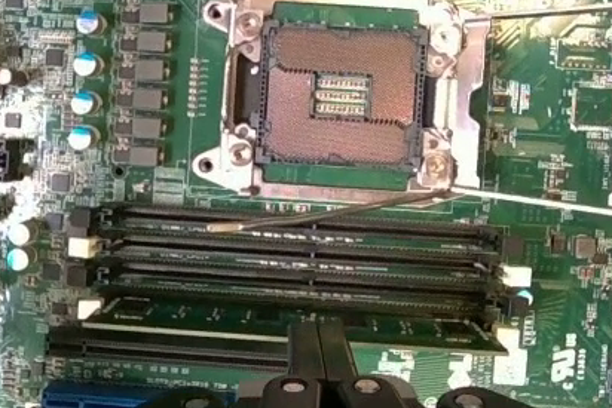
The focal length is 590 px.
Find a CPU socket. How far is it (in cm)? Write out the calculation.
Position in the image: (345, 106)
Opposite edges: (224, 90), (469, 103)
Size in the image = √((469 − 224)² + (103 − 90)²) = 245 px
True size ≈ 8.6 cm
Distance = focal length × true size ÷ size in the image = 590 × 8.6 ÷ 245 = 20.7 cm
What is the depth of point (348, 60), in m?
0.212
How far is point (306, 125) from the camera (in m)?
0.212
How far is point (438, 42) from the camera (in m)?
0.207
